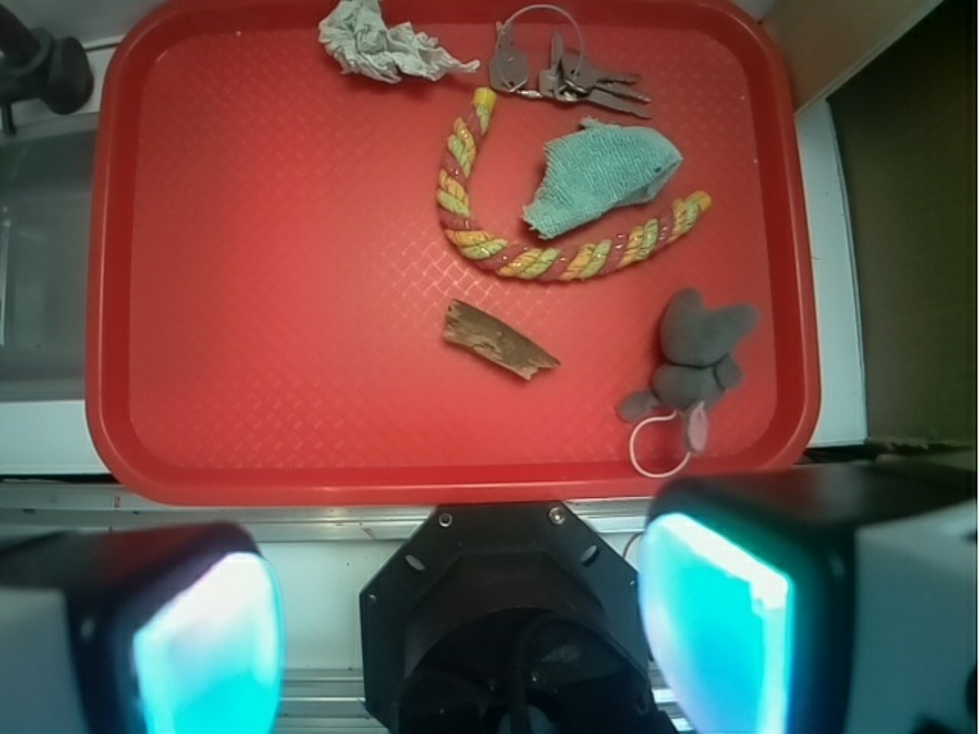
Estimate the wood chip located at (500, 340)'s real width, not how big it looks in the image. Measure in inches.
Somewhere near 0.9 inches.
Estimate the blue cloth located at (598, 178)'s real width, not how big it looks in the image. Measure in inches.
Somewhere near 1.8 inches.
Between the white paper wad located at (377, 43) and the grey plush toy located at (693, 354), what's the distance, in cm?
Roughly 24.1 centimetres.
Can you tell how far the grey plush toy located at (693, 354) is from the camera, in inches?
About 10.2 inches from the camera.
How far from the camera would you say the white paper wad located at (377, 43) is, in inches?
10.6 inches or so.
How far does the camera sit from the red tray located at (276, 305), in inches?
Depth: 11.3 inches.
